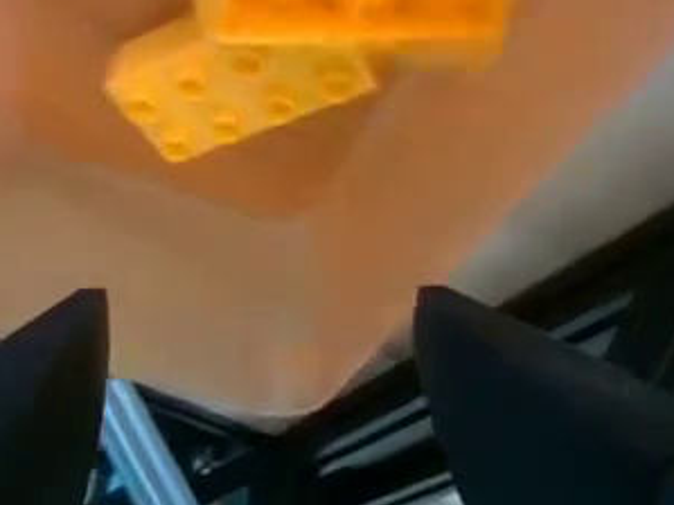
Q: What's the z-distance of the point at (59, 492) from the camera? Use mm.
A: Estimated at 76 mm.
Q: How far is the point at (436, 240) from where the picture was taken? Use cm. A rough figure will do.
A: Looks like 19 cm.
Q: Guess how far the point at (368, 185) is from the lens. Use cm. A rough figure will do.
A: Roughly 22 cm from the viewpoint.
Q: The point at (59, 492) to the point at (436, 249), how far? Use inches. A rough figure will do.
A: Best guess: 5 in.
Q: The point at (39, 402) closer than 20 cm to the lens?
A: Yes.
